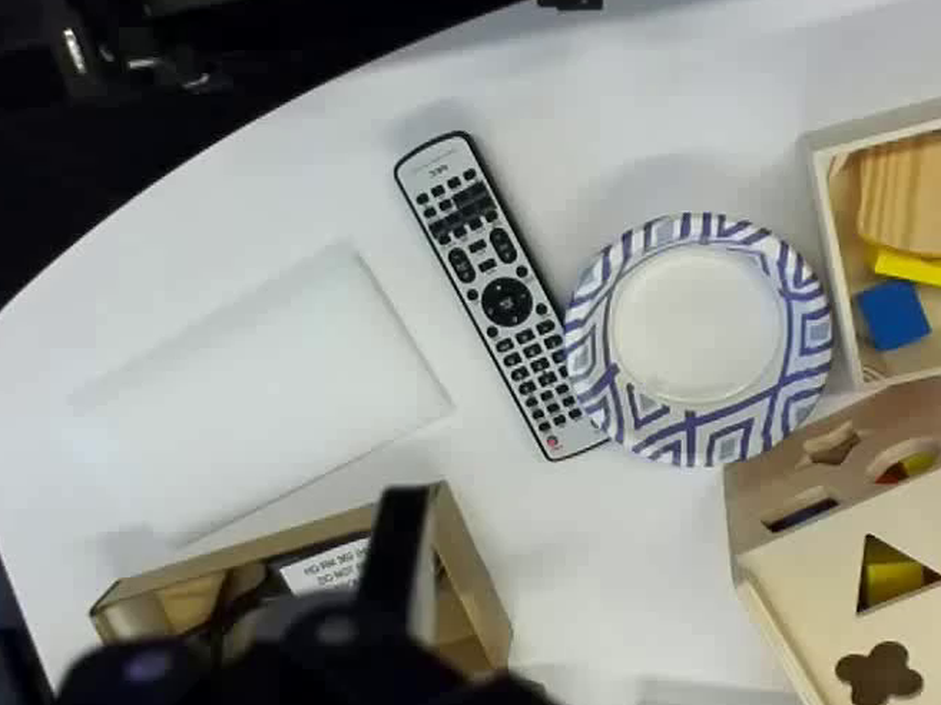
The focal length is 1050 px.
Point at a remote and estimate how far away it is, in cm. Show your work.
Location: (447, 185)
Opposite edges: (426, 144), (585, 451)
Size in the image = sqrt((585 - 426)^2 + (451 - 144)^2) = 346 px
Actual size: about 20.4 cm
Distance = focal length * actual size / size in the image = 1050 * 20.4 / 346 = 61.9 cm
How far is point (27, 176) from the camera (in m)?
1.467
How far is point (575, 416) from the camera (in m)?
0.638
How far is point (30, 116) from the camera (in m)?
1.433
